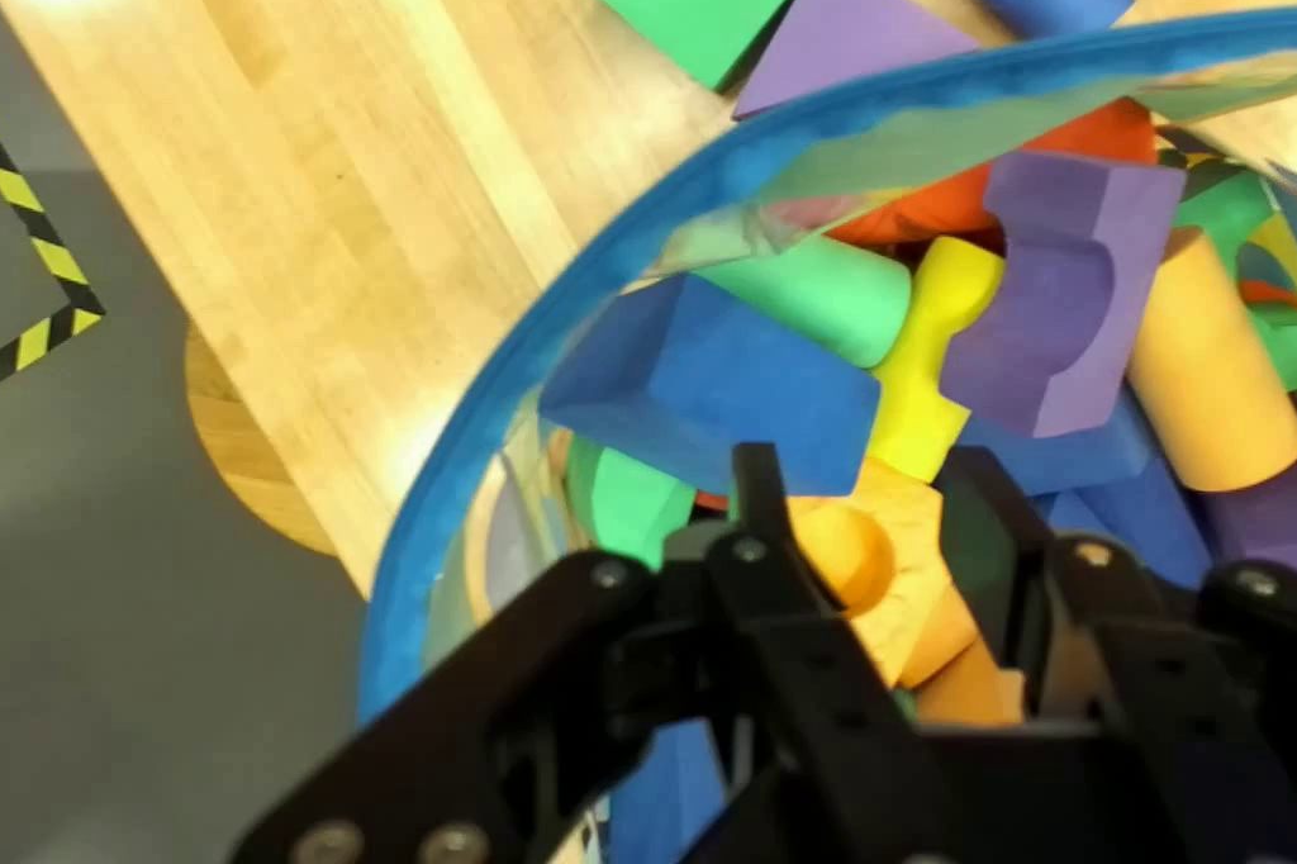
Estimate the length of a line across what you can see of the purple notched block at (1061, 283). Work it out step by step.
Physical size ≈ 7.7 cm
Edge pixels: (1025, 435), (1092, 158)
Size in the image = √((1092 - 1025)² + (435 - 158)²) = 285 px
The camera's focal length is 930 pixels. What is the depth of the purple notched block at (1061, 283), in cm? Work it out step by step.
Depth = focal length × physical size / size in the image = 930 × 7.7 / 285 = 25.1 cm
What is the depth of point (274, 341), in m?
0.487
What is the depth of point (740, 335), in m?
0.253
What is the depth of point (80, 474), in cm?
169.6
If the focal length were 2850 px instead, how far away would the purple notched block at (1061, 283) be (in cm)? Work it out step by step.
Depth = focal length × physical size / size in the image = 2850 × 7.7 / 285 = 77.0 cm
